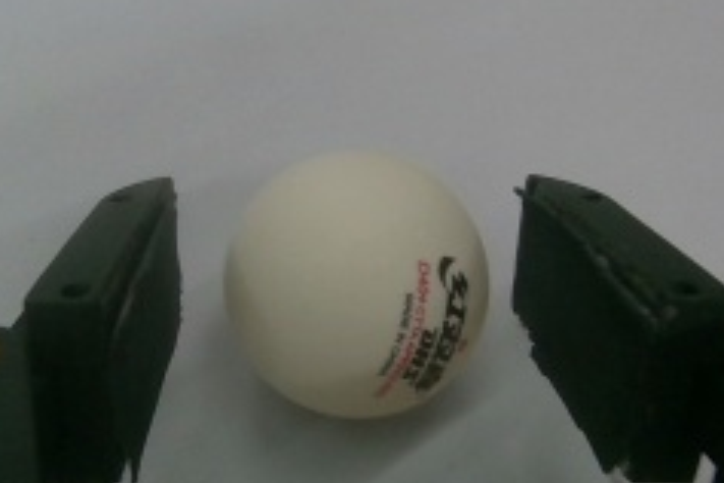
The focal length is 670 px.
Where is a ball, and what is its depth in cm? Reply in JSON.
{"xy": [355, 279], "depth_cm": 8.5}
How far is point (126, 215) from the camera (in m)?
0.085
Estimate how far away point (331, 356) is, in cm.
8.7
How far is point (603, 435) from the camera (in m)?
0.075
